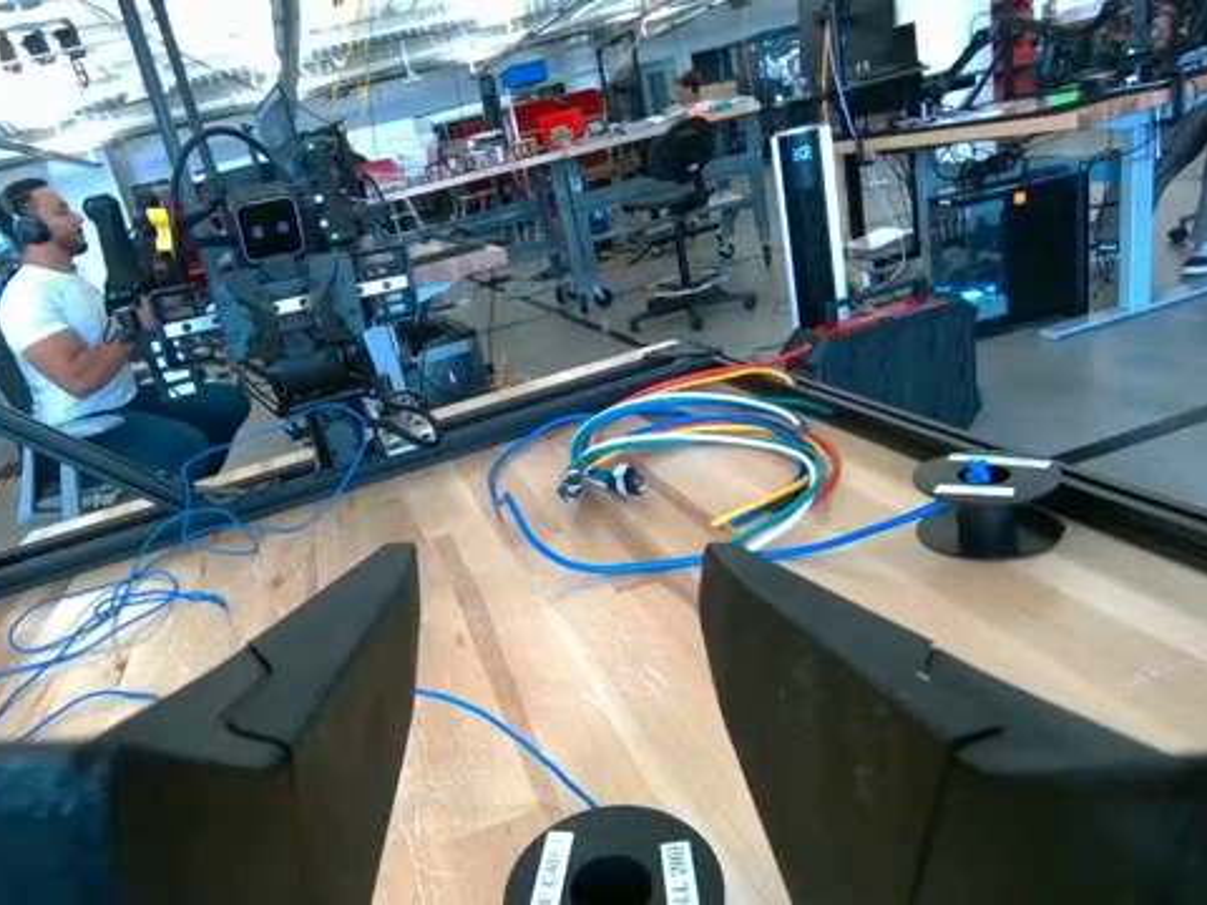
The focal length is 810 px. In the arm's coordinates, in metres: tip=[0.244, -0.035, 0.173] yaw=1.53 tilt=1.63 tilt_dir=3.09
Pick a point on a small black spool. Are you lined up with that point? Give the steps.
Small black spool: at (637, 863)
Spot straight below the gripper: below the picture
Error right in the picture ≈ 0.000 m
Error up in the picture ≈ 0.106 m
Picture right, in the arm's axes = (cos(yaw), sin(yaw)) = (cos(1.53), sin(1.53)) = (0.041, 0.999)
Picture up, in the arm's axes = (-sin(yaw), cos(yaw)) = (-0.999, 0.041)
Move = error right × picture right + error up × picture up = 0.000 × (0.041, 0.999) + 0.106 × (-0.999, 0.041) = (-0.106, 0.004) m
Target = tip + move = (0.244, -0.035) + (-0.106, 0.004) = (0.138, -0.031) m
Length of the move = √((-0.106)² + 0.004²) = 0.106 m
Lined up (within 0.02 m)? 0.106 ≥ 0.02, so no
